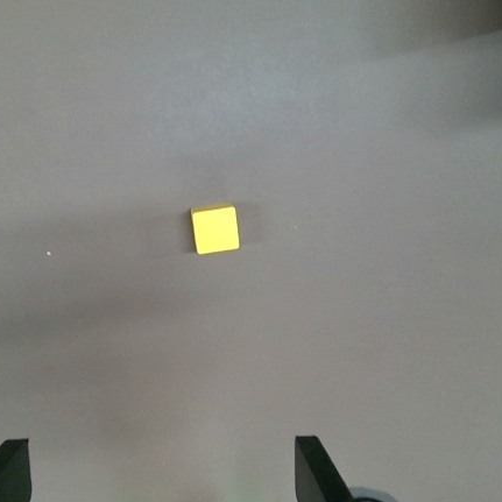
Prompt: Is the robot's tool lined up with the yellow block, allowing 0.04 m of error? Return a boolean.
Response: False

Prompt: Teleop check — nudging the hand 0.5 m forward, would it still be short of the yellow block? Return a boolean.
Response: False

